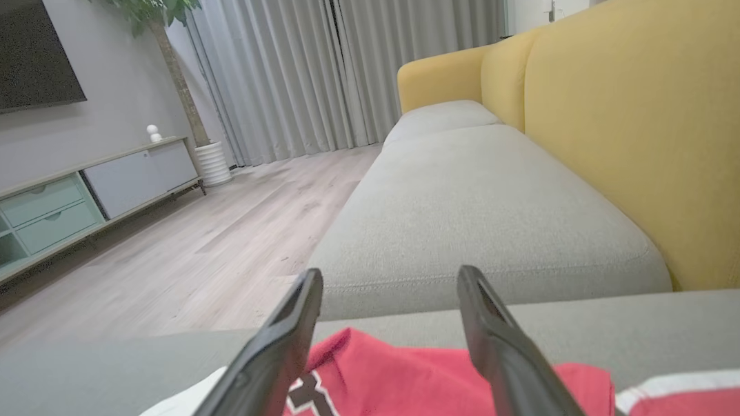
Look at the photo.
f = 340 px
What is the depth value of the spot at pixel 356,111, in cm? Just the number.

356.5

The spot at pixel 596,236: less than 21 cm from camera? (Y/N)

N.

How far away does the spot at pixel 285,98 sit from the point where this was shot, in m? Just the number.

3.673

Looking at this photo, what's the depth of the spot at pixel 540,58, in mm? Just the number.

1121

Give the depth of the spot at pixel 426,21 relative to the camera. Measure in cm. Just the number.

319.3

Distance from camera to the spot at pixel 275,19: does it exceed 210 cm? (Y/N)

Y.

